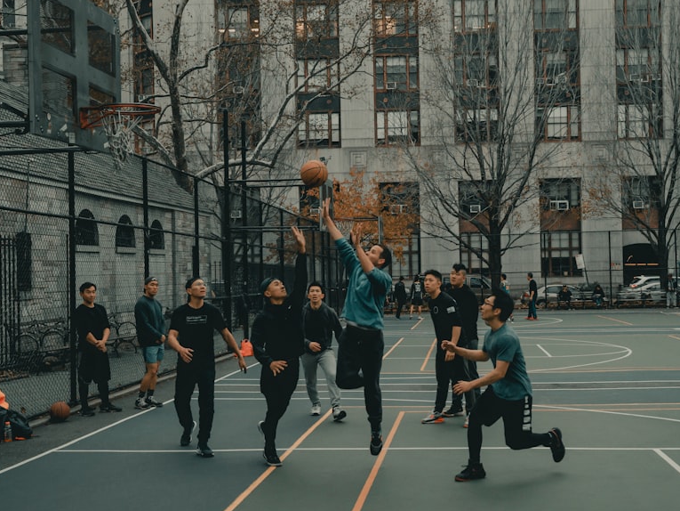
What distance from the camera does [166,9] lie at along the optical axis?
43.7 m

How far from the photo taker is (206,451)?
8456mm

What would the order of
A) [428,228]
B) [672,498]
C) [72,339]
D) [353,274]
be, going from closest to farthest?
[672,498] < [353,274] < [72,339] < [428,228]

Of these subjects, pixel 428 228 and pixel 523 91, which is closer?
pixel 523 91

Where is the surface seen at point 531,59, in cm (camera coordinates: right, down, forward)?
(968, -992, 4066)

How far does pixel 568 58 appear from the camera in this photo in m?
40.9

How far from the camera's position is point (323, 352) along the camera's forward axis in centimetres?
1143

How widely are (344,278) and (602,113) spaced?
16.6 metres

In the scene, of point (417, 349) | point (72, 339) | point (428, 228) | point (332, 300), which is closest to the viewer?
point (72, 339)

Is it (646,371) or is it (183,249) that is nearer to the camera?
(646,371)

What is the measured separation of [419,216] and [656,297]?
12.7 m

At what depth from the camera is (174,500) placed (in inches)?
268

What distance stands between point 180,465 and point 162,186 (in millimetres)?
18823

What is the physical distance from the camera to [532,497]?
667cm

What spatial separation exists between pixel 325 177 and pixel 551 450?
5.01m

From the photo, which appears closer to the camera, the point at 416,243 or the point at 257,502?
the point at 257,502

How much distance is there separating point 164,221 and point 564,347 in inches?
542

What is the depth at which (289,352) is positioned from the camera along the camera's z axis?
7.97m

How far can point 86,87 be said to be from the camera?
9957 millimetres

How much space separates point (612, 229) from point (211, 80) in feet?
89.1

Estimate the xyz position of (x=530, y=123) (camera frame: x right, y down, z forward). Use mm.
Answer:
(10440, -7245, 44141)

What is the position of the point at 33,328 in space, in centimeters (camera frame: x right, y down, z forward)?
(-640, 153, 1704)

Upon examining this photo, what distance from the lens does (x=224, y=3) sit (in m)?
32.2
